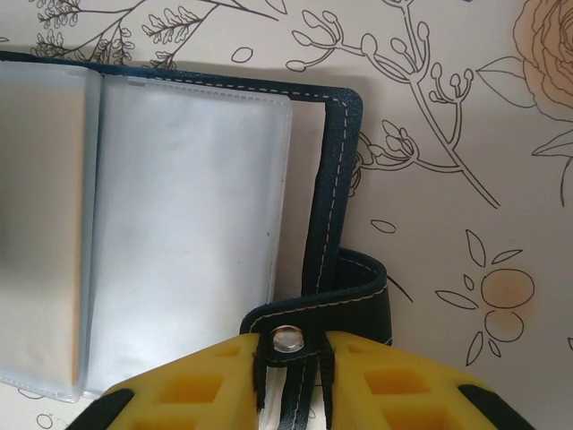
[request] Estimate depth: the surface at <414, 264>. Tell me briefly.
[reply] It's 0.094m away.
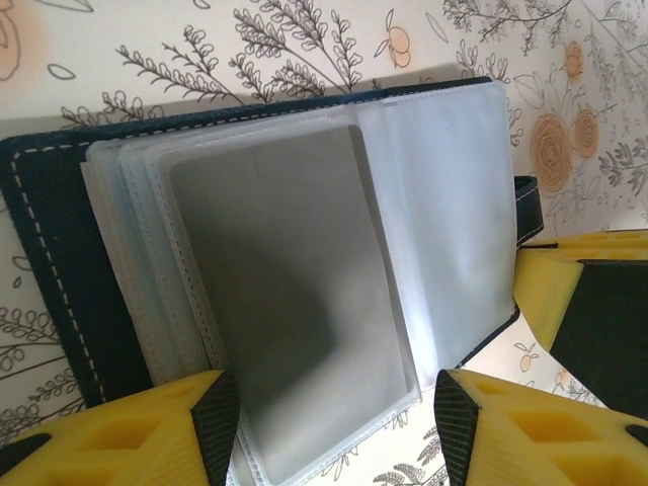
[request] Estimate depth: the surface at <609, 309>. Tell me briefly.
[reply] It's 0.124m away.
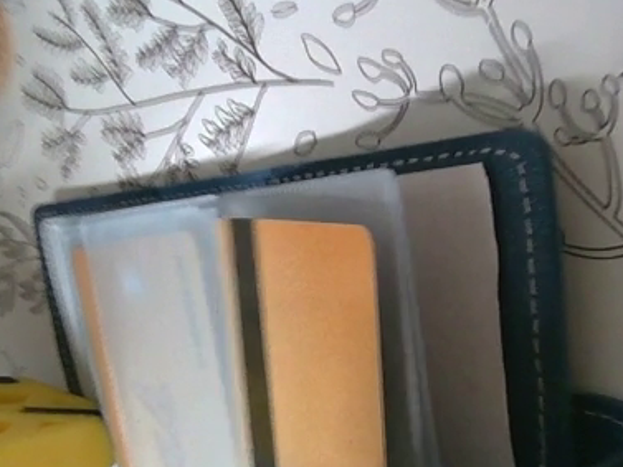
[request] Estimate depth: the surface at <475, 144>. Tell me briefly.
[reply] It's 0.101m away.
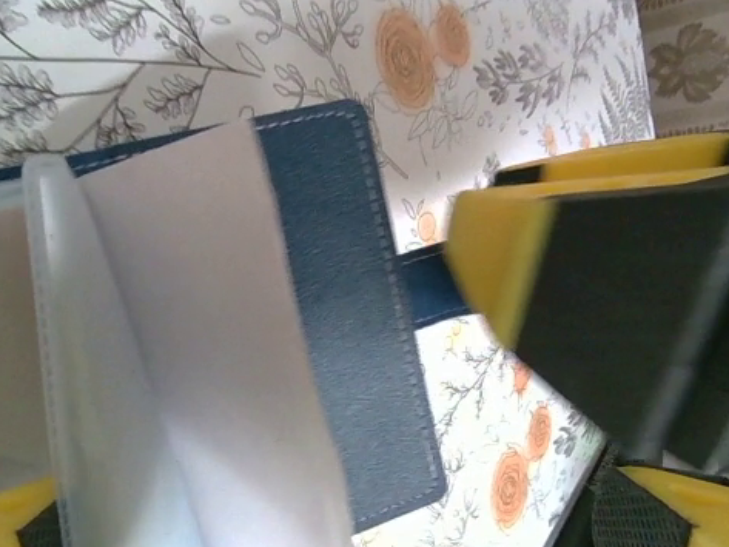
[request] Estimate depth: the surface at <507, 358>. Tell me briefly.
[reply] It's 0.293m away.
